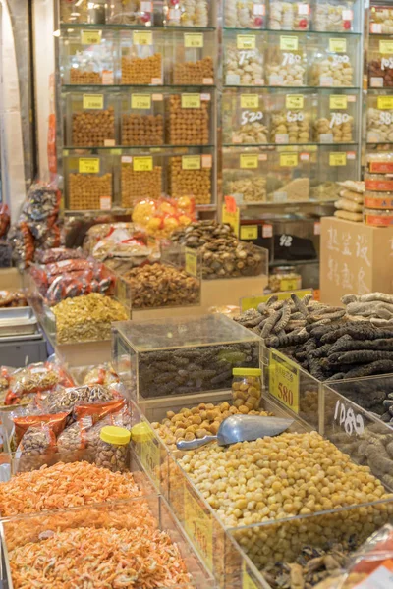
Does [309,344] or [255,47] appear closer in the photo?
[309,344]

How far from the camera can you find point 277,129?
5953mm

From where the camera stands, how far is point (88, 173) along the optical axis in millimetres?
5547

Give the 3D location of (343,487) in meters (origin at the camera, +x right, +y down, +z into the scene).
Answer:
(0.31, 0.41, 1.63)

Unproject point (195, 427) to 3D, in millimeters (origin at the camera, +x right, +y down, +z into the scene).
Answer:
(-4, 355, 2057)

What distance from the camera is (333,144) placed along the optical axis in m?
6.13

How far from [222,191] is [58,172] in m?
1.24

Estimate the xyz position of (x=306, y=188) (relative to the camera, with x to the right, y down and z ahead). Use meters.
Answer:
(0.86, -0.83, 6.05)

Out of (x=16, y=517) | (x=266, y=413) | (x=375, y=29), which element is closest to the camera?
(x=16, y=517)

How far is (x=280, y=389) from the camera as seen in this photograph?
2166 millimetres

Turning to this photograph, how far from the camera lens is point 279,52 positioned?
5898 mm

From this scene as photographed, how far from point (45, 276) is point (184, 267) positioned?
72 centimetres

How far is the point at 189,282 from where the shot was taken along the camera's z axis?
147 inches

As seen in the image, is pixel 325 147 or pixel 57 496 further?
pixel 325 147

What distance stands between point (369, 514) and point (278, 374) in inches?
27.7

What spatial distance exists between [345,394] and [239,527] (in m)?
0.63

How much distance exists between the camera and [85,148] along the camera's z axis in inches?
217

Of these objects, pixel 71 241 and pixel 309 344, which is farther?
pixel 71 241

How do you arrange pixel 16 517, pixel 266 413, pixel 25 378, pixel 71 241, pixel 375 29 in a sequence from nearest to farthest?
pixel 16 517
pixel 266 413
pixel 25 378
pixel 71 241
pixel 375 29

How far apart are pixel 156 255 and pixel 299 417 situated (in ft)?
7.18

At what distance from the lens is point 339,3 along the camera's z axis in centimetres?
593

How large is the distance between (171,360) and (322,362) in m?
0.44

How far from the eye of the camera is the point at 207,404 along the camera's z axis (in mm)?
2205
